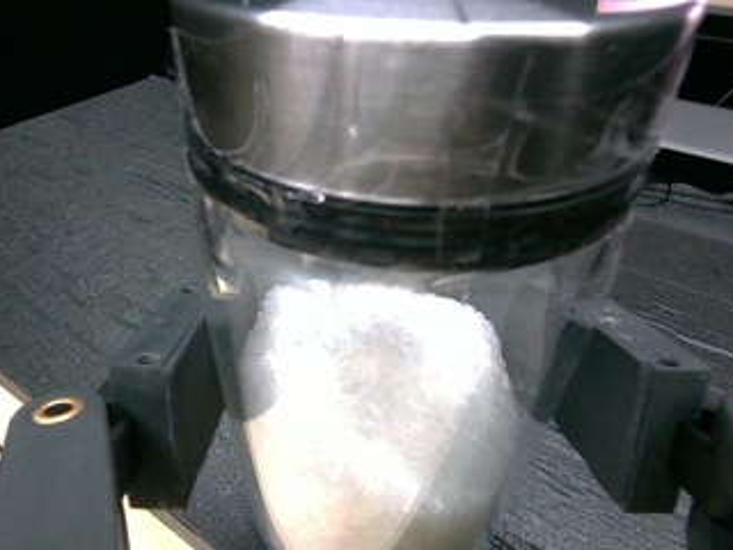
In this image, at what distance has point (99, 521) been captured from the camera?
0.048 metres

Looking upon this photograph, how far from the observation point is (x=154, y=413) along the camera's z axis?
0.228 ft

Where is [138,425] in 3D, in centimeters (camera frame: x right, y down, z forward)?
(-3.3, 2.2, 7.0)

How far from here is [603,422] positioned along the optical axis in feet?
0.273

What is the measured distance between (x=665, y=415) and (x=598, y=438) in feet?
0.040

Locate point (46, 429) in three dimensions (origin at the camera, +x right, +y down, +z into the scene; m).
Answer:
(-0.040, 0.019, 0.059)

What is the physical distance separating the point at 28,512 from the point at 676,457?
8.4 centimetres

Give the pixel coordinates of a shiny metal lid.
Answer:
[422, 104]

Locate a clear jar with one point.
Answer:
[399,344]

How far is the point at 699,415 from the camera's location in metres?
0.076

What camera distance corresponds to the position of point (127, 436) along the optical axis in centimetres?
6.7

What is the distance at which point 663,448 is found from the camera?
3.01 inches

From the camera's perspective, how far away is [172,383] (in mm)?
69

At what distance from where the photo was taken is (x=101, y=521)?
48mm
